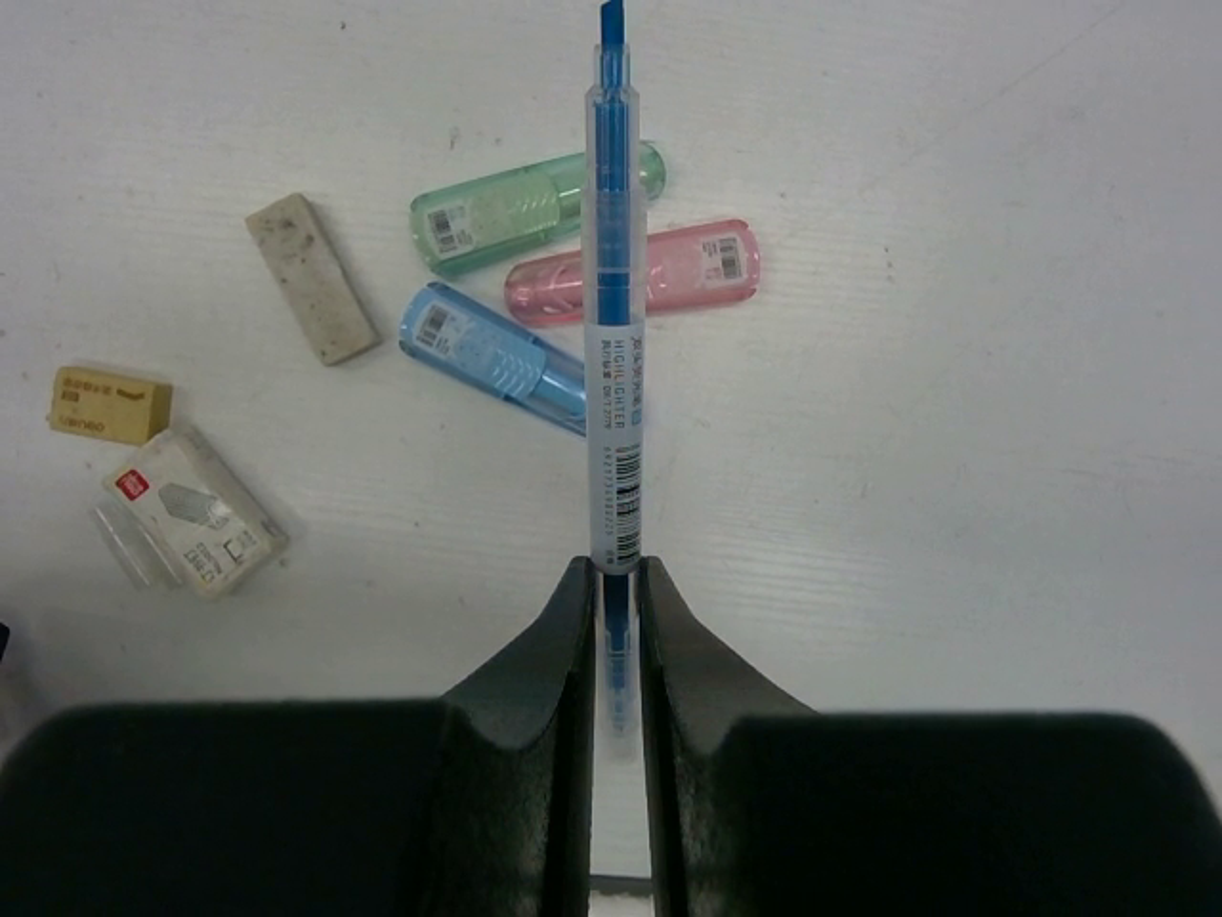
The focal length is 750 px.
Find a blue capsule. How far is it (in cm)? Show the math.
Position in the image: (487, 350)
Opposite edges: (485, 392), (518, 325)
Apparent span = sqrt((518 - 485)**2 + (392 - 325)**2) = 75 px
Real span ~ 2.5 cm
Depth = focal length * real span / apparent span = 750 * 2.5 / 75 = 25.0 cm
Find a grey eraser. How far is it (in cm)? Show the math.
Position in the image: (312, 277)
Opposite edges: (271, 202), (353, 356)
Apparent span = sqrt((353 - 271)**2 + (356 - 202)**2) = 174 px
Real span ~ 5.6 cm
Depth = focal length * real span / apparent span = 750 * 5.6 / 174 = 24.1 cm
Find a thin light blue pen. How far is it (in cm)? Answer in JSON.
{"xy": [611, 287], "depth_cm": 11.8}
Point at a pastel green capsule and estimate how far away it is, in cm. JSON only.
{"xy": [516, 211], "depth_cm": 24.3}
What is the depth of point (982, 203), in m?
0.26
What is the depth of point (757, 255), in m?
0.25
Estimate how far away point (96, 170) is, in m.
0.25
